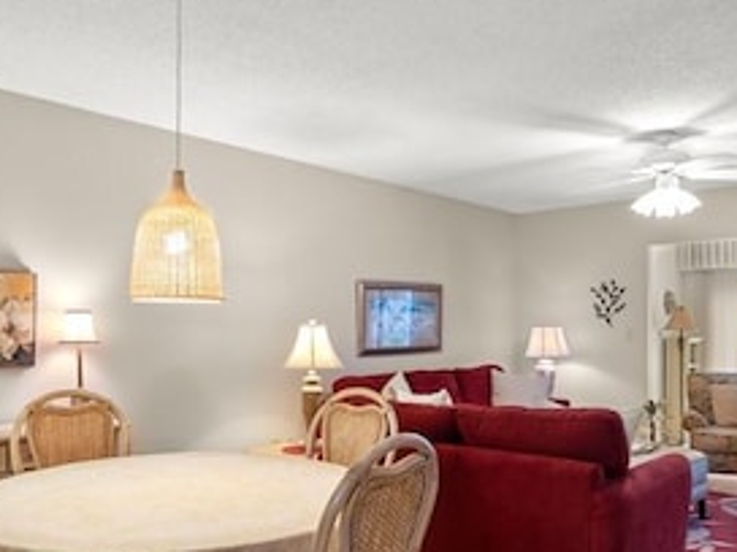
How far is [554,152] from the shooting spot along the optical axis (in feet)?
16.4

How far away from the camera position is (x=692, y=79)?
3.52m

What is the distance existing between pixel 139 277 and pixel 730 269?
5681 millimetres

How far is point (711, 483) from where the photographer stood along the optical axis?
5.54 m

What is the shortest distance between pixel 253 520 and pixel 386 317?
415 cm

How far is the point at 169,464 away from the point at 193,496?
531 millimetres

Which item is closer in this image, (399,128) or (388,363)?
(399,128)

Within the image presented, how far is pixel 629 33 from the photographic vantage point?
3004 millimetres

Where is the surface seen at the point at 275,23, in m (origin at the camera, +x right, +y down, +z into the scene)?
(-0.37, -1.00, 2.90)

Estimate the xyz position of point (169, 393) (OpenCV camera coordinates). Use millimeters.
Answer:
(-1233, 743, 4344)

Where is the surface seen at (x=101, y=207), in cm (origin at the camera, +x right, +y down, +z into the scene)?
(-153, -38, 409)

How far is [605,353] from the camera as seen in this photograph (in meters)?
6.85

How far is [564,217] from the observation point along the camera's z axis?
23.7ft

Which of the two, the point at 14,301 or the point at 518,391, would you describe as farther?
the point at 518,391

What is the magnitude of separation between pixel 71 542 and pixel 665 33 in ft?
9.42

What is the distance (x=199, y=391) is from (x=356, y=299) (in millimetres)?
1658

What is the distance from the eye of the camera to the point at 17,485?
7.28ft

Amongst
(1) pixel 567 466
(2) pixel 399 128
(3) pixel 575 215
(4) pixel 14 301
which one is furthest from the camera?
(3) pixel 575 215

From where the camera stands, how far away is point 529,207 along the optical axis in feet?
23.7

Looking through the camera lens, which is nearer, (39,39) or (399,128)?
(39,39)

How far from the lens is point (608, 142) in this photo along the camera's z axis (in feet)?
15.3

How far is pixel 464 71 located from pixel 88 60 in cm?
175

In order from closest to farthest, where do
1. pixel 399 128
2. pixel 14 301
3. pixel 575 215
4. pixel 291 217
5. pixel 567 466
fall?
pixel 567 466 → pixel 14 301 → pixel 399 128 → pixel 291 217 → pixel 575 215
